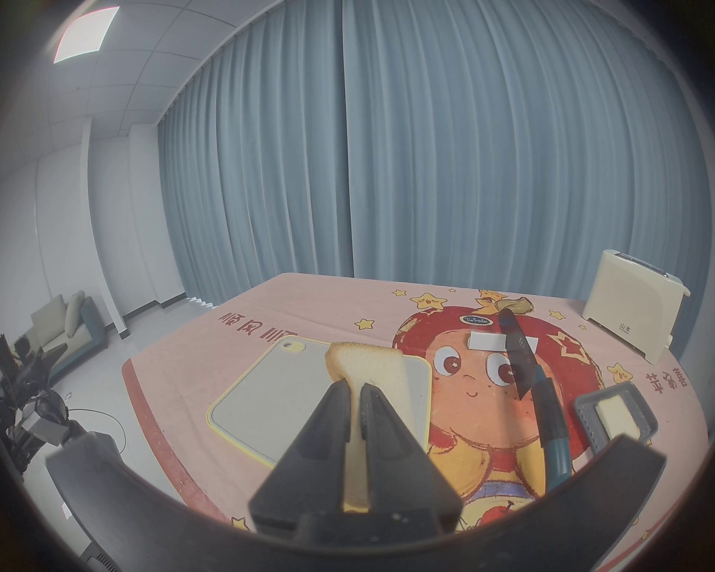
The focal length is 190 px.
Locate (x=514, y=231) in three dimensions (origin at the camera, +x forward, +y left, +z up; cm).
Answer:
(74.4, -74.7, 26.0)

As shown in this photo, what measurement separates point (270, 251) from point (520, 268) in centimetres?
161.0

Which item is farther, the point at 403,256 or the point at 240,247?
the point at 240,247

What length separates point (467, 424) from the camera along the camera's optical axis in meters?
0.165

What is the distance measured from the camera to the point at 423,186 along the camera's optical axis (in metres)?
0.857

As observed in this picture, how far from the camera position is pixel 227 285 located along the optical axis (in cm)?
177.3

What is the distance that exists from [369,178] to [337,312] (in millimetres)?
810

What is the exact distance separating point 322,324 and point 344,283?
0.217 metres

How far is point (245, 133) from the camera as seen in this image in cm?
106.3

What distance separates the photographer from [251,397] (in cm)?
21.4

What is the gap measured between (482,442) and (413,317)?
0.257m

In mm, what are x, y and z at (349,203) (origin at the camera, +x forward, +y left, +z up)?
(1019, 43, 453)

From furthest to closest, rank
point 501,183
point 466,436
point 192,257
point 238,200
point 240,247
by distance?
point 192,257, point 240,247, point 238,200, point 501,183, point 466,436

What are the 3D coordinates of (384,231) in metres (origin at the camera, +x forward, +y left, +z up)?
(1.002, -0.144, 0.292)

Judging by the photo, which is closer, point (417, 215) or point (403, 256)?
point (417, 215)

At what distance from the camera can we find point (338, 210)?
1023 millimetres

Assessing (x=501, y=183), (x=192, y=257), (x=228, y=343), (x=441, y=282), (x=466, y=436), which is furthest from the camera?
(x=192, y=257)

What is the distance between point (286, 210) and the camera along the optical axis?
117.6 centimetres

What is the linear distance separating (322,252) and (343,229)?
0.692 feet

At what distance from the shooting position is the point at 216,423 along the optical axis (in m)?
0.171

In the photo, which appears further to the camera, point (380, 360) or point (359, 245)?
point (359, 245)

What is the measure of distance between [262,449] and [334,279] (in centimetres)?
48.8

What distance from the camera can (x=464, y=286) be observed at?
931 mm
